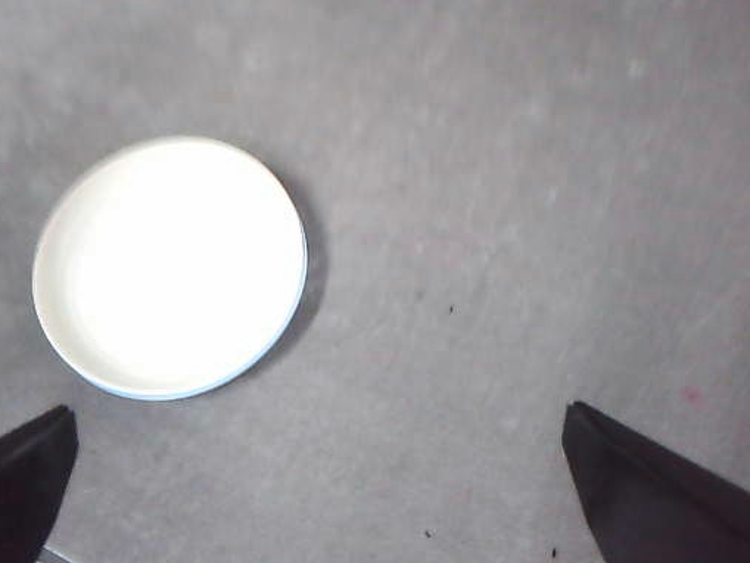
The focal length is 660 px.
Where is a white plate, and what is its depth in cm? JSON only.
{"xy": [171, 260], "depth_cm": 51.0}
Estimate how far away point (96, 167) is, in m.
0.546
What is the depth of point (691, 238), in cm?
46.7
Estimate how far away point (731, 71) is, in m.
0.523
